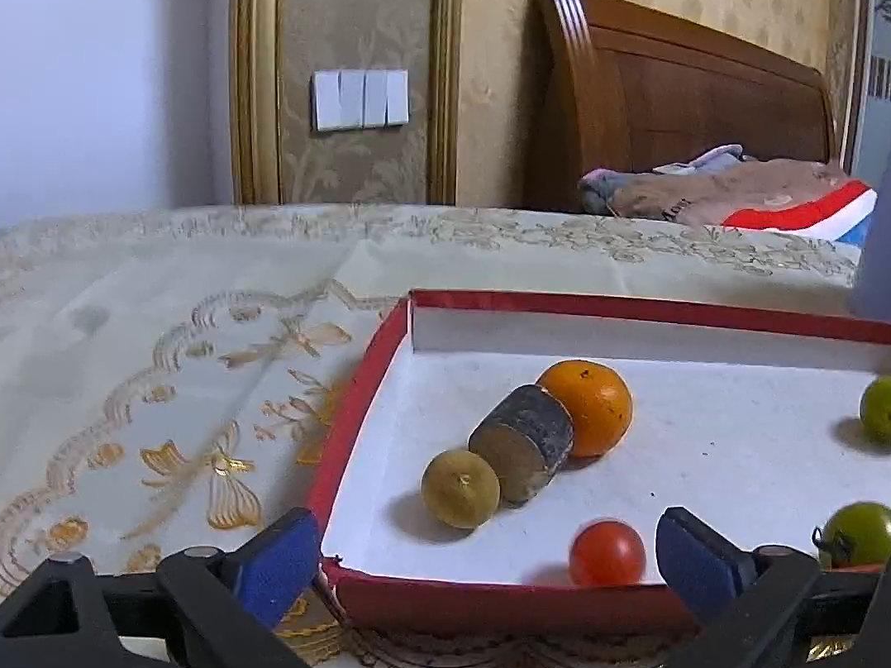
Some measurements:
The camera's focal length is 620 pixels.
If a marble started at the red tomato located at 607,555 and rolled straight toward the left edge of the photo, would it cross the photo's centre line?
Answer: yes
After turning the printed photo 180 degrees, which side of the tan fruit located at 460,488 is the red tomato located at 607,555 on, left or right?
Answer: left
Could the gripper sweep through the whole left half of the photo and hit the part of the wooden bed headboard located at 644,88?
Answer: no
